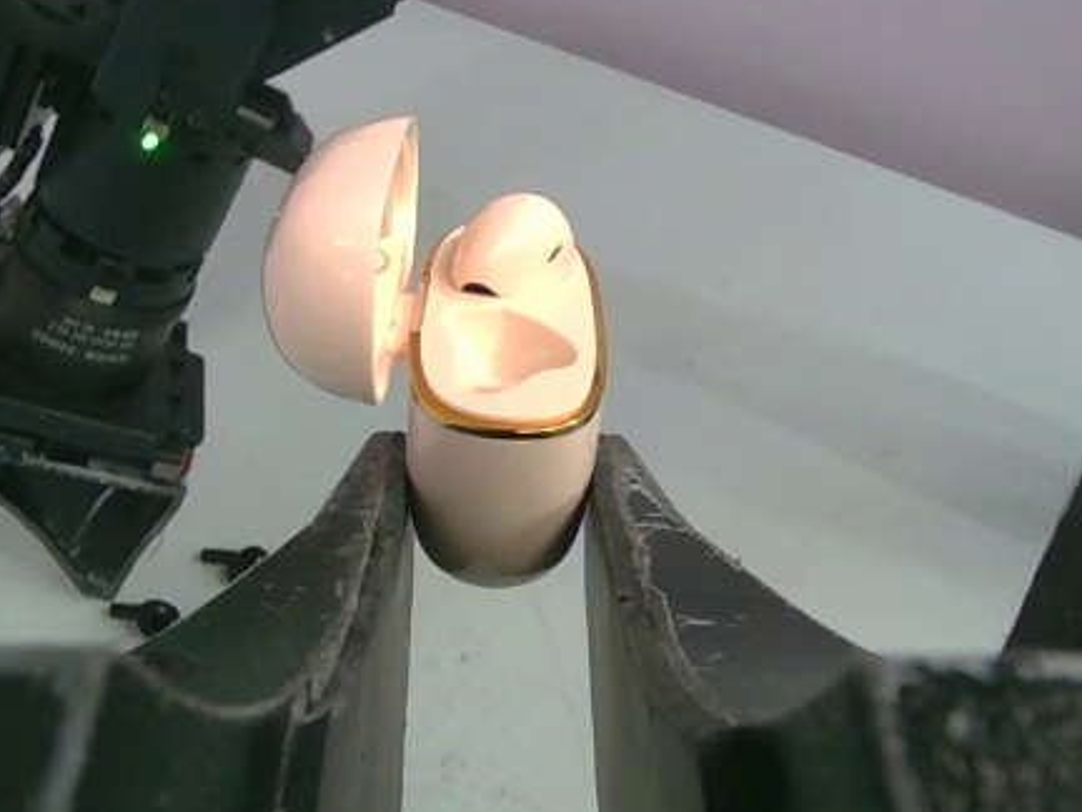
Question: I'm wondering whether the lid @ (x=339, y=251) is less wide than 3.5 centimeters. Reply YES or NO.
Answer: YES

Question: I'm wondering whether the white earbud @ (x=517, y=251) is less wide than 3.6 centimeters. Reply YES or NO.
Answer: YES

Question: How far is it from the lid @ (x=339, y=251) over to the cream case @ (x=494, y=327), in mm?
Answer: Around 22 millimeters.

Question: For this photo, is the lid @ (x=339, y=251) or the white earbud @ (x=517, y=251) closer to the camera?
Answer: Should be the lid.

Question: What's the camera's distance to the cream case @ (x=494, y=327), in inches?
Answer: 4.9 inches from the camera.

